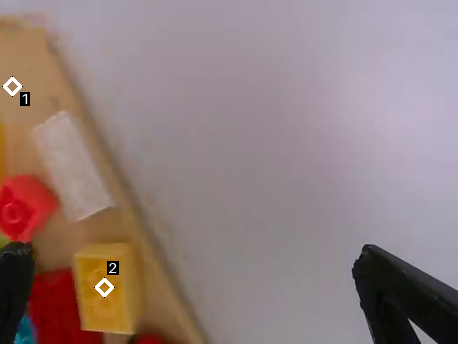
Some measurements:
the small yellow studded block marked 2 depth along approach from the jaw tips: 6.6 cm.
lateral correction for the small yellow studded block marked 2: Left by 5.0 cm.
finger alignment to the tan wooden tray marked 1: Left by 12.1 cm / up by 0.7 cm.
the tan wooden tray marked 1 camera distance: 22.5 cm.
